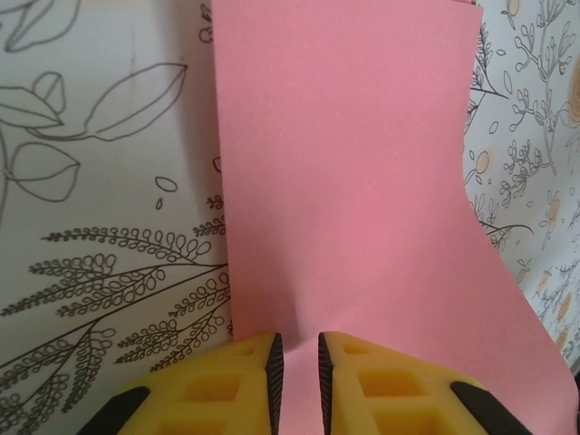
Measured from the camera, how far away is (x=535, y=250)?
193 millimetres

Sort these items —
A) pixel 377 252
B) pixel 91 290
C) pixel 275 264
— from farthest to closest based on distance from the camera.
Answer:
pixel 377 252 → pixel 275 264 → pixel 91 290

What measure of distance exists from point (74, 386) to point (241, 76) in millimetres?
68

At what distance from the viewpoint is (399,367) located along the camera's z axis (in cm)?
6.9

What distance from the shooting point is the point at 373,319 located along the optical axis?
0.11m

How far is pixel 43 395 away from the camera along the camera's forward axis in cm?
6.4

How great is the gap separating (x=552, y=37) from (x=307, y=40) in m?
0.13

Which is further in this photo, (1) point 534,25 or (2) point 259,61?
(1) point 534,25

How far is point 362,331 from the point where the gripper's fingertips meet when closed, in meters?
0.03

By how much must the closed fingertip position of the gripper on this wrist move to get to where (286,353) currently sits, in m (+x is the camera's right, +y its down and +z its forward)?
(-0.004, 0.002, 0.002)

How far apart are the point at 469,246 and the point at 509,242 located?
4.5 centimetres

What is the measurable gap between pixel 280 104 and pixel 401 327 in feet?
0.30

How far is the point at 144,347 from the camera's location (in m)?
0.07

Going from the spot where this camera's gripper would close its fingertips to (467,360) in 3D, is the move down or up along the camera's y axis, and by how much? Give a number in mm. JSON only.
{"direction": "down", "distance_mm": 27}

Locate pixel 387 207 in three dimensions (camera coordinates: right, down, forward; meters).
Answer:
(0.028, -0.003, 0.104)

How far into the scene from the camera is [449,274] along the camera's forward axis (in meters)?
0.14

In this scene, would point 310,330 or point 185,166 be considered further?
point 310,330

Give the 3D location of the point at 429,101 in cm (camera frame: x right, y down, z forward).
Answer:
(4.1, -3.5, 10.5)

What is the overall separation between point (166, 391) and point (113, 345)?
0.02m

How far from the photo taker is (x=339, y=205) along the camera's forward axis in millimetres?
92

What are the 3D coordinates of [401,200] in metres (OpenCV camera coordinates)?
(0.033, -0.005, 0.108)

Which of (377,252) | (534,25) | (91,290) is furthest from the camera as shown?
(534,25)

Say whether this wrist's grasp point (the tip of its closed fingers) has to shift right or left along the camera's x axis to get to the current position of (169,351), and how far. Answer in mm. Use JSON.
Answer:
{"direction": "left", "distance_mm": 29}

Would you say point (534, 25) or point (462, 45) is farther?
point (534, 25)

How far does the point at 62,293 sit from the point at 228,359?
34mm

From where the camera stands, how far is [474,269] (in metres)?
0.15

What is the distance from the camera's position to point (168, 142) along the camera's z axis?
0.216 ft
